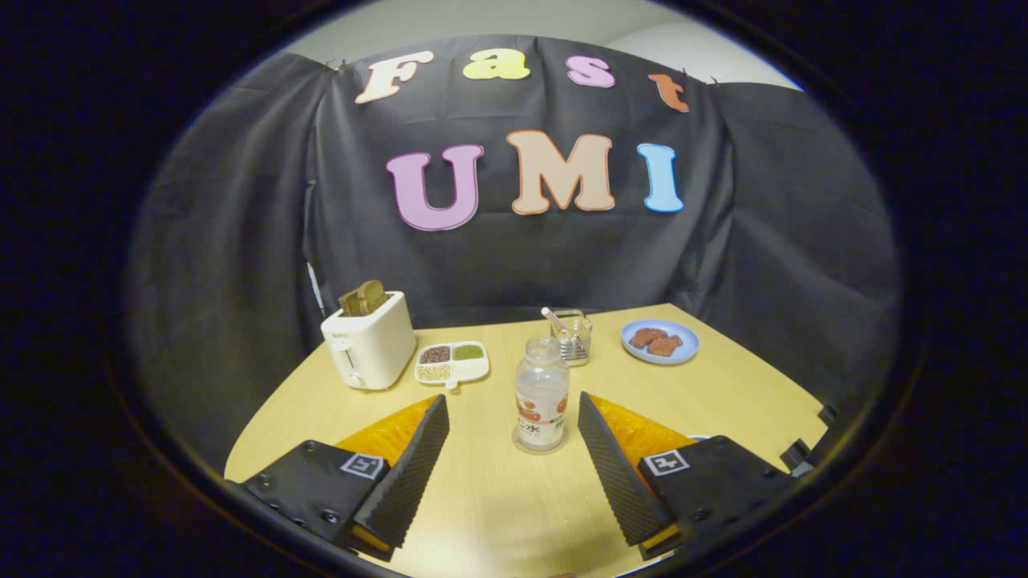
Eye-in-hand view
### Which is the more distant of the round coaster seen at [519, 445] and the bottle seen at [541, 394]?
The round coaster

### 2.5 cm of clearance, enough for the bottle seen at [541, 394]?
No

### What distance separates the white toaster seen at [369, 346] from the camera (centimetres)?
40.7 cm

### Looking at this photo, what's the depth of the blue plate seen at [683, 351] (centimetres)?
50.3 cm

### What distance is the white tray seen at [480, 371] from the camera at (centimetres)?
50.6 cm

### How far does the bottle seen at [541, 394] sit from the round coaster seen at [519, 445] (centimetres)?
14.2 cm

